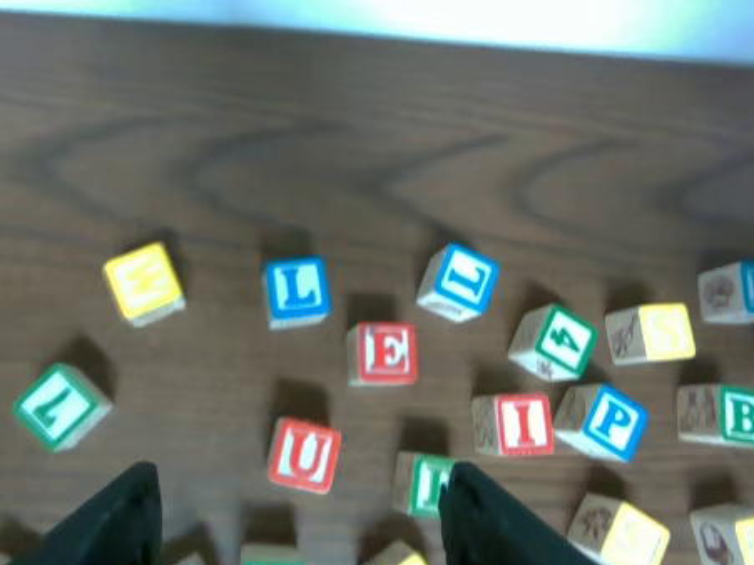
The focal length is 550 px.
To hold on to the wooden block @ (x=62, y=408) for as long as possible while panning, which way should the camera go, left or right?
Left

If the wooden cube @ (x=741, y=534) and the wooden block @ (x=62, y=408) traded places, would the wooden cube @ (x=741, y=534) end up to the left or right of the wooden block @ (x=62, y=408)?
Left

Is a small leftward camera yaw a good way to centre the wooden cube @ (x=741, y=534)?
No

